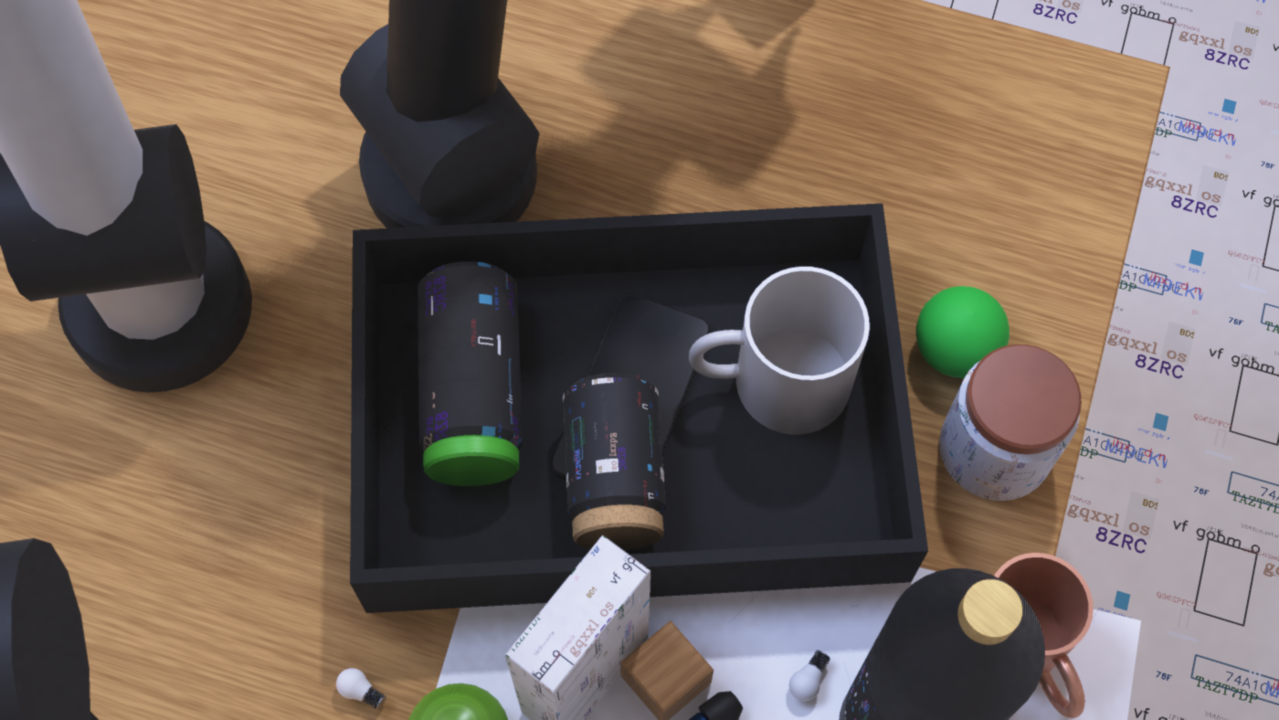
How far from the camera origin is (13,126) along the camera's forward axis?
99.5 cm

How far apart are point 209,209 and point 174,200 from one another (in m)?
0.220

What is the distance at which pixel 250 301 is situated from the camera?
127.4 centimetres

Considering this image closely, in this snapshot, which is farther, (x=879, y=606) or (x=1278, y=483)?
(x=1278, y=483)

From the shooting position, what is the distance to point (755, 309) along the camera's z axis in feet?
3.910

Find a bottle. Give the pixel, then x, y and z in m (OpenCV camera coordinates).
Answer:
[951, 653], at (0.164, 0.154, 0.899)

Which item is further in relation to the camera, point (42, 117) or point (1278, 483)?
point (1278, 483)

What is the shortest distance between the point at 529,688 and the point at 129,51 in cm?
64.9

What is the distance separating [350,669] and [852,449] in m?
0.385

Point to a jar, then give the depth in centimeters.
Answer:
(1010, 422), 113.4 centimeters

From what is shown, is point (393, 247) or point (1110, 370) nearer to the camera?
point (393, 247)

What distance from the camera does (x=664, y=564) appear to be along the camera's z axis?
1124 mm

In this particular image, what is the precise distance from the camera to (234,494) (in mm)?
1223

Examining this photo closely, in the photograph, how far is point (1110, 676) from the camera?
1.171 metres

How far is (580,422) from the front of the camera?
1168 mm

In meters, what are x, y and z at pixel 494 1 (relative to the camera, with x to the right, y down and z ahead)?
(-0.093, -0.230, 1.098)

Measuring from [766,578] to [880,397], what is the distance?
16.3 cm

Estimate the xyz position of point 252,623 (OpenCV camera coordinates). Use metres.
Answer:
(-0.268, 0.183, 1.186)

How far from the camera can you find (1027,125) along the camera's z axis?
4.416ft
